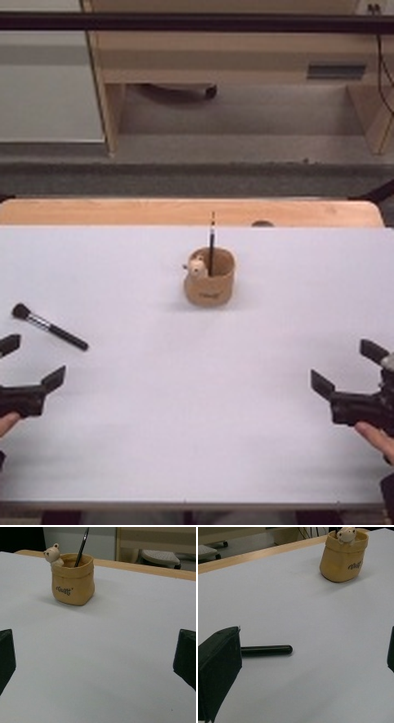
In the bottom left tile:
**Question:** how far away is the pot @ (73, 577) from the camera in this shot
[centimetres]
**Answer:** Roughly 30.0 centimetres.

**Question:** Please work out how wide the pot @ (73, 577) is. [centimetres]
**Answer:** Roughly 7.5 centimetres.

